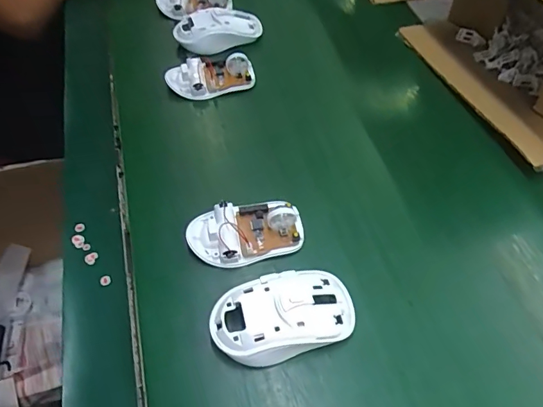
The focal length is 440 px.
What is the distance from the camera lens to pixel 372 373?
0.324 meters

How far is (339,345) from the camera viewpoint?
12.98 inches

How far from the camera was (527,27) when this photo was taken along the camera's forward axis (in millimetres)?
515

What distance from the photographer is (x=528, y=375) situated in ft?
1.037

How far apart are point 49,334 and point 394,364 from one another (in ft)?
1.372

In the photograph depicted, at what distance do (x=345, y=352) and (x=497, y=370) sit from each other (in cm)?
11.1

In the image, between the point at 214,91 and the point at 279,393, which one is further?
the point at 214,91

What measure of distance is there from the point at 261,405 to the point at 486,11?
55.0 cm

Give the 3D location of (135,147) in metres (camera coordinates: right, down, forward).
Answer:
(-0.155, -0.063, 0.496)

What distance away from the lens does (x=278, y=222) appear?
0.369 m

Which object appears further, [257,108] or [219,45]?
[219,45]

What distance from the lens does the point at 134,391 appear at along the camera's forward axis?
309 mm

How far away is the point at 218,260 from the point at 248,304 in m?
0.059

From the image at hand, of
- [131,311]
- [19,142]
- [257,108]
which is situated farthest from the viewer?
[19,142]

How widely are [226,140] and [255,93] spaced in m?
0.069

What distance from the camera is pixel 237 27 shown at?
1.727 feet

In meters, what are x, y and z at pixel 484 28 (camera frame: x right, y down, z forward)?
(0.287, -0.235, 0.585)

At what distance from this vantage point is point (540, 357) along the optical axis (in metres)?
0.323

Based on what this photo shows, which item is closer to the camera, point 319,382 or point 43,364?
point 319,382

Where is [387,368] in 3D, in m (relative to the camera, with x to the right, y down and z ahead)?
(0.087, 0.124, 0.326)

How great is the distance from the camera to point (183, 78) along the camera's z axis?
1.596 ft

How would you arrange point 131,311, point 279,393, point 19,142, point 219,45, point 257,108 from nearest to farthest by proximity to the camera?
point 279,393 → point 131,311 → point 257,108 → point 219,45 → point 19,142

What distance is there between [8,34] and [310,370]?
562 mm
